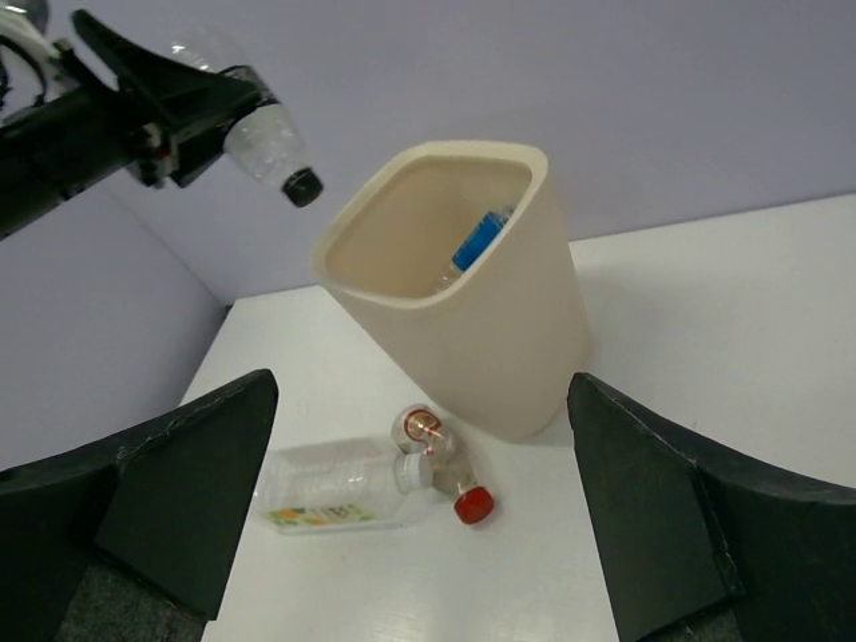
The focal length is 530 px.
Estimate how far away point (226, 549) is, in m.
0.118
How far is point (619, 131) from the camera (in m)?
0.610
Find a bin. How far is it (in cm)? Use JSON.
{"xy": [495, 344], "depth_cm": 45.3}
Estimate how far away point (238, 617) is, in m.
0.598
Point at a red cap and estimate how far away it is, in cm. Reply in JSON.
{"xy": [474, 504], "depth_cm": 52.9}
